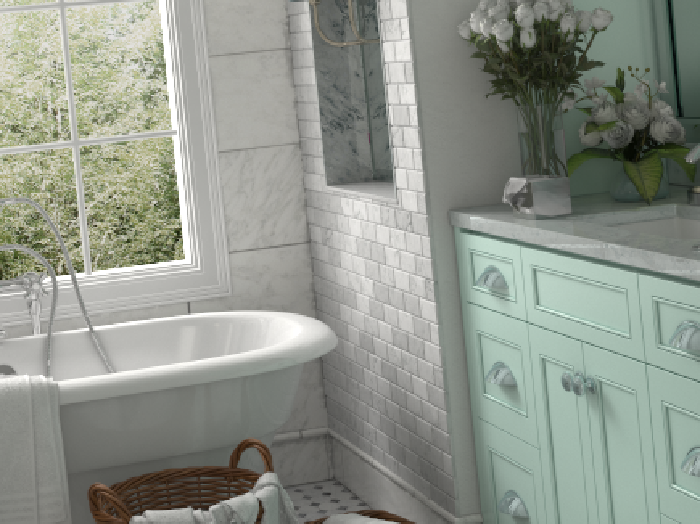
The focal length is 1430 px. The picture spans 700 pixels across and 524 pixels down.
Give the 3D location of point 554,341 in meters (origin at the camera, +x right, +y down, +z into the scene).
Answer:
(0.53, 0.20, 3.89)

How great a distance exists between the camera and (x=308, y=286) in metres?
5.57

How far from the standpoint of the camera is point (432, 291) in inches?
175

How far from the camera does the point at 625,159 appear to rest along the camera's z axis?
4.27m

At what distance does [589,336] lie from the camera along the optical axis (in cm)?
371

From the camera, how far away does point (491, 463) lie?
14.5ft

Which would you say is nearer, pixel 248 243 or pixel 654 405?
pixel 654 405

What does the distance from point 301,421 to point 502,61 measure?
6.58 ft

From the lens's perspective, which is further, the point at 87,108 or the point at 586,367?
the point at 87,108

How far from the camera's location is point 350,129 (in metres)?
5.26

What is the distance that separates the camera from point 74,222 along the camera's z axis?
406 inches

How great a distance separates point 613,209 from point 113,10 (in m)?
6.81

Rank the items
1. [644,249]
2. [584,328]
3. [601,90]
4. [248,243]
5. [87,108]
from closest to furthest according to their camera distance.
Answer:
[644,249] < [584,328] < [601,90] < [248,243] < [87,108]

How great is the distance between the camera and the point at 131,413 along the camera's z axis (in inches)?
170

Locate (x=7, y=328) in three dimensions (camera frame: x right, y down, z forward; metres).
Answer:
(-1.26, 0.25, 5.20)

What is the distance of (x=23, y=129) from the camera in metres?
10.1

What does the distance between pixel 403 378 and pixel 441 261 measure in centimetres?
54

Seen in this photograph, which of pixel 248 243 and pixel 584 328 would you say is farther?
pixel 248 243

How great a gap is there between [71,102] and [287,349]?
55.1 inches

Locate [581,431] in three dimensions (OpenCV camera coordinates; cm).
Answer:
(58, 43, 383)

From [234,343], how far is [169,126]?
18.4 feet

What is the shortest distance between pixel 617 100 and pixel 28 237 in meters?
6.75

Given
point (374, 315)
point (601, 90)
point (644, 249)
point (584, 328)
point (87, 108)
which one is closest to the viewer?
point (644, 249)
